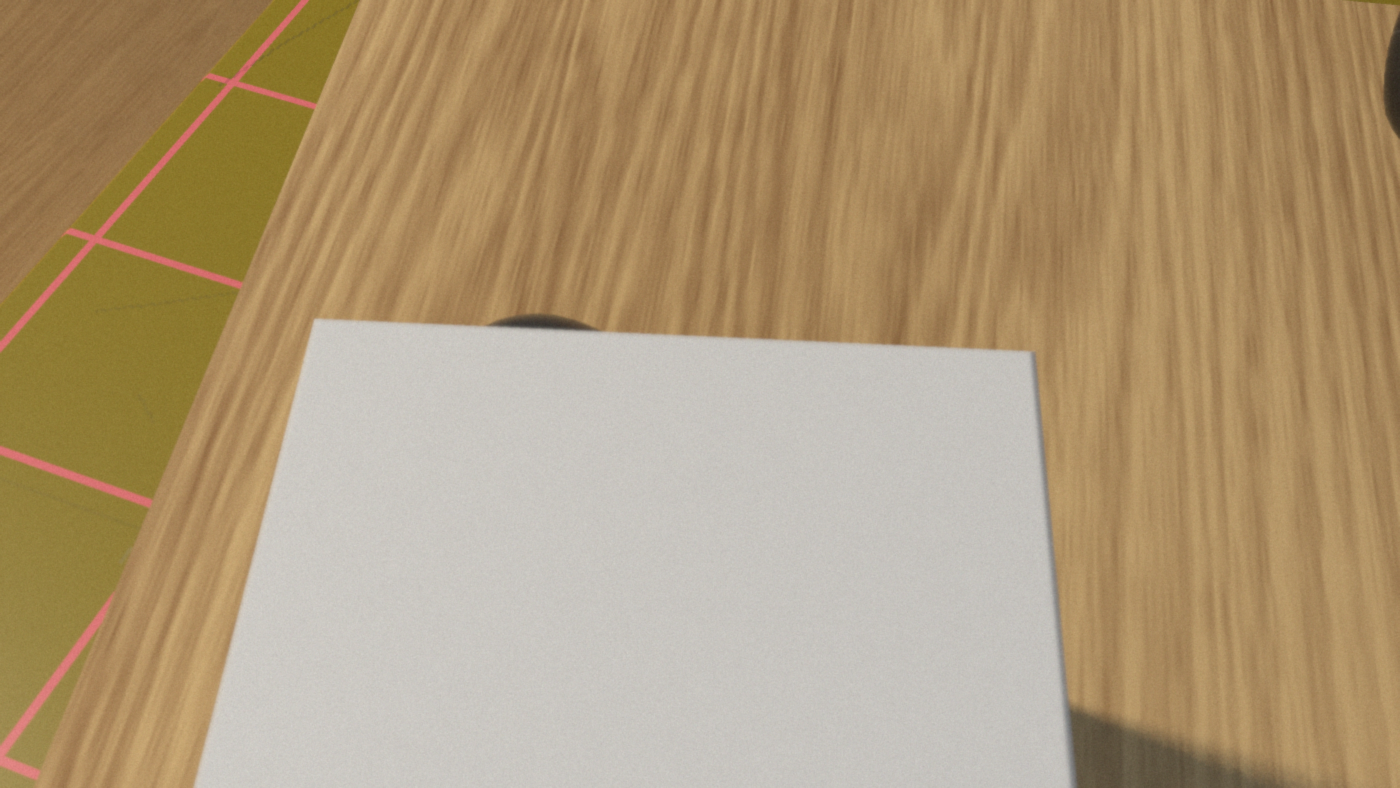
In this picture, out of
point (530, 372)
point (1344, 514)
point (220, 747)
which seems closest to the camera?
point (220, 747)

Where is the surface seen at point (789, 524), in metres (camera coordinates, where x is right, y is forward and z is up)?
(0.010, 0.209, -0.015)

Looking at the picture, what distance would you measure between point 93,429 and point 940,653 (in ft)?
0.595

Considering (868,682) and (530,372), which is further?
(530,372)

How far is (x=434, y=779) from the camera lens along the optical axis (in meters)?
0.187

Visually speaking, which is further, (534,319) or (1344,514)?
(1344,514)

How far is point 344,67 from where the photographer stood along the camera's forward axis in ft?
1.250

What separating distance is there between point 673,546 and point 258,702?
0.162ft

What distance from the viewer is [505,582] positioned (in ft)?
0.668

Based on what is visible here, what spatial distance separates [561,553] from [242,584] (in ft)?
0.355

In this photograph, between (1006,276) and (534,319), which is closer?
(534,319)

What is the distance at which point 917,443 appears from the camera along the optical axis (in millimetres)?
217

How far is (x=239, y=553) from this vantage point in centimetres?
30.0

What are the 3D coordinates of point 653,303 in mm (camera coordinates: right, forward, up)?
(-9, 338, 17)

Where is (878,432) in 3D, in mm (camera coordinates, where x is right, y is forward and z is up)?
(22, 219, -5)

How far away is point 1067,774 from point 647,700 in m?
0.045

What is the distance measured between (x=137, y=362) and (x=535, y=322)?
9.0cm

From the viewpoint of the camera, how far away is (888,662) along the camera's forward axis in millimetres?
197

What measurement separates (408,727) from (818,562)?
0.164 ft

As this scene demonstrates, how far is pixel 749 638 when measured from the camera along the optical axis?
199 mm

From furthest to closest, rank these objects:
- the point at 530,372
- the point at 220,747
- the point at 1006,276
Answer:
the point at 1006,276, the point at 530,372, the point at 220,747

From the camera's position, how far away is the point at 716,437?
21.8cm

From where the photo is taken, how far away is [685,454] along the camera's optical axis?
0.216m
